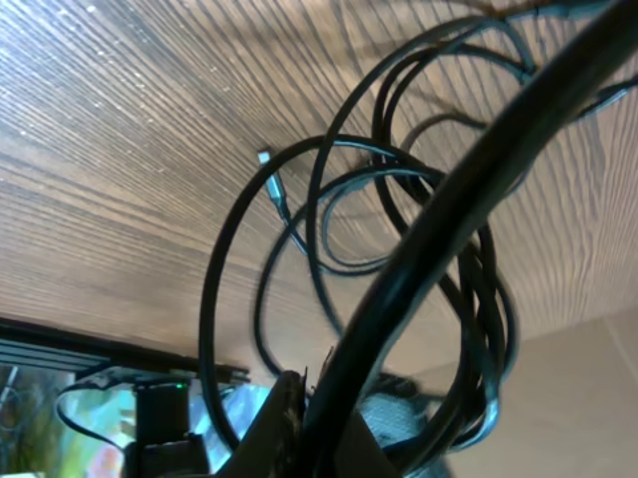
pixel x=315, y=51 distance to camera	8.0 inches
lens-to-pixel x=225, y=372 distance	24.1 inches
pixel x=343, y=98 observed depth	9.1 inches
